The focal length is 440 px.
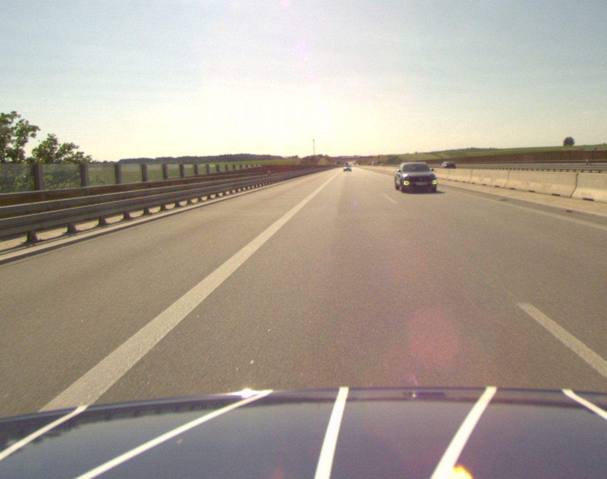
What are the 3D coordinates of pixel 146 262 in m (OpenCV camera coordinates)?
(-2.77, 0.36, 8.37)

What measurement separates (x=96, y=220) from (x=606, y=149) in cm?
3913

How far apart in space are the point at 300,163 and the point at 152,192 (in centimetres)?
5688

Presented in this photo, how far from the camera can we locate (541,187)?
51.6ft

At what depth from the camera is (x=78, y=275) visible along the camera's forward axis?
7.64 meters

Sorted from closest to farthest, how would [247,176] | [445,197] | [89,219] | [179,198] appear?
[89,219] < [179,198] < [445,197] < [247,176]

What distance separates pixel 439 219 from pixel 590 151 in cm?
3396

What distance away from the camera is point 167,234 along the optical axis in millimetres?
11532

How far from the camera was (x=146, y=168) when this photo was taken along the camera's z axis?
58.1 feet

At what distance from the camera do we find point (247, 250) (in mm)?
9078

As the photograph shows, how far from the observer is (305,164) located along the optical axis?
258 ft

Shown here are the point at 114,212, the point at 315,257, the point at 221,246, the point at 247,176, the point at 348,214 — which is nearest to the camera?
the point at 315,257

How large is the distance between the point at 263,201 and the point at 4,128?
432 inches

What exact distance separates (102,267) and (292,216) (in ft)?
23.5

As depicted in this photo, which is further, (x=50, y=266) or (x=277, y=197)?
(x=277, y=197)

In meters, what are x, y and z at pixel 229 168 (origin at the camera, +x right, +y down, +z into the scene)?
(-4.82, -4.87, 29.42)

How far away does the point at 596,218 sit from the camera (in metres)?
10.3

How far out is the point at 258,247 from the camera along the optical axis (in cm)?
956

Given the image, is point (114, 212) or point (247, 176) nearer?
point (114, 212)

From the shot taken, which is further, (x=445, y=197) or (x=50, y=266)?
(x=445, y=197)

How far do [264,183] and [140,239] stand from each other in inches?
945

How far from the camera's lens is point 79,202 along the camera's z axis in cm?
1339

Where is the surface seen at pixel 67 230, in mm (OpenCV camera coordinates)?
(-5604, -311, 11229)
